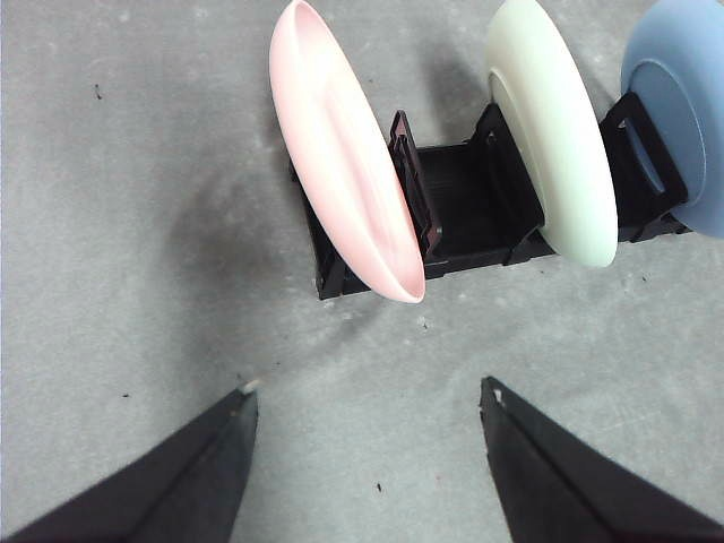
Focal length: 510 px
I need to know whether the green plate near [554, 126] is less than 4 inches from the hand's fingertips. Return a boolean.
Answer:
False
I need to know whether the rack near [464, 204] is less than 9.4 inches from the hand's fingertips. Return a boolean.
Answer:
False
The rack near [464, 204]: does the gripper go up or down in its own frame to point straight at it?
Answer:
Down
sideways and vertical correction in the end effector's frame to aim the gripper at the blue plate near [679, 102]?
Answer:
8.9 inches to the right, 2.2 inches up
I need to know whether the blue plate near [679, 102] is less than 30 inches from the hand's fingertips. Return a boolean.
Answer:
True
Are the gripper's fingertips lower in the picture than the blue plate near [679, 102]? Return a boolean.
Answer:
True
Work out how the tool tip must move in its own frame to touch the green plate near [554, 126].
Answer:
4.1 inches to the right, 1.8 inches up, 7.8 inches forward
